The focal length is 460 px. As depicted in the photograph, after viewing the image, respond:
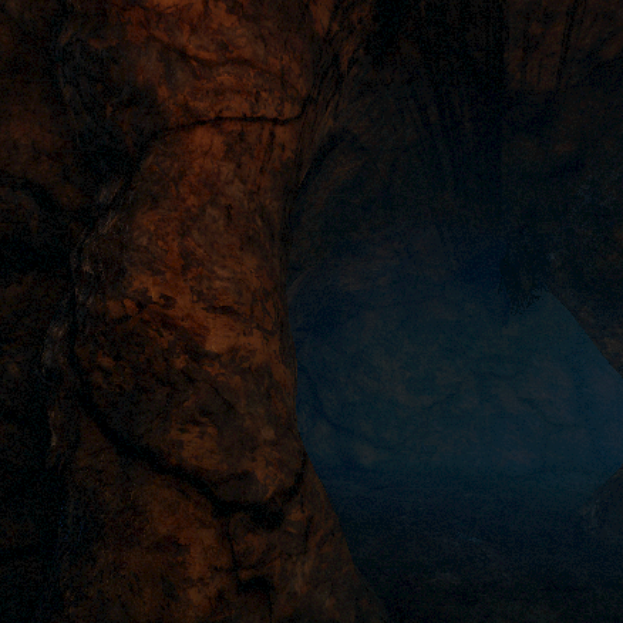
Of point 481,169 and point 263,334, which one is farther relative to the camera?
point 481,169

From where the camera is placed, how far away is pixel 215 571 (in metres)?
2.23

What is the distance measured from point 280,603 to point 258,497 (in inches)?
22.5

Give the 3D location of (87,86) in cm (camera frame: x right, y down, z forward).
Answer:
(-153, -153, 300)

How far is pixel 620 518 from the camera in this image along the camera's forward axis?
594 cm

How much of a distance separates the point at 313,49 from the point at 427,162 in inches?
151

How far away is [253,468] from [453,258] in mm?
8142

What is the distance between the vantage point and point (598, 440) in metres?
12.2

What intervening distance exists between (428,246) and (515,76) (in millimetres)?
5174

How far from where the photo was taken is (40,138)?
330 cm

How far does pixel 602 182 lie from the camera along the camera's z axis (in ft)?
18.7

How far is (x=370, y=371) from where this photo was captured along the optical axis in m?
11.8

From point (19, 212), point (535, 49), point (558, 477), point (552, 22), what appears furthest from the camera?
point (558, 477)

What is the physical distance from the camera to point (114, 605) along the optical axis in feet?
7.38

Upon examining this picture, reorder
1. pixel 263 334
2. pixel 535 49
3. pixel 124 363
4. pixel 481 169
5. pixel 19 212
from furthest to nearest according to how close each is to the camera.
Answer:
pixel 481 169
pixel 535 49
pixel 19 212
pixel 263 334
pixel 124 363

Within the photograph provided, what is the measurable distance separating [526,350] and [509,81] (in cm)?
946

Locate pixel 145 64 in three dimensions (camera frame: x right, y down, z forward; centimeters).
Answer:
(-103, -152, 275)

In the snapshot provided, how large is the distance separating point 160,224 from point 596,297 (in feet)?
21.2

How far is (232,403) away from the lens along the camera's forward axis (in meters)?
2.59

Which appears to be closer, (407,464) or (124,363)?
(124,363)

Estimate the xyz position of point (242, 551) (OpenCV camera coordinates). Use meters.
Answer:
(-0.36, 1.24, 2.31)

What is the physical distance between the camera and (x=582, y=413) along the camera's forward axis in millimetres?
12609

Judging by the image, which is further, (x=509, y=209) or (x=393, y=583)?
(x=509, y=209)
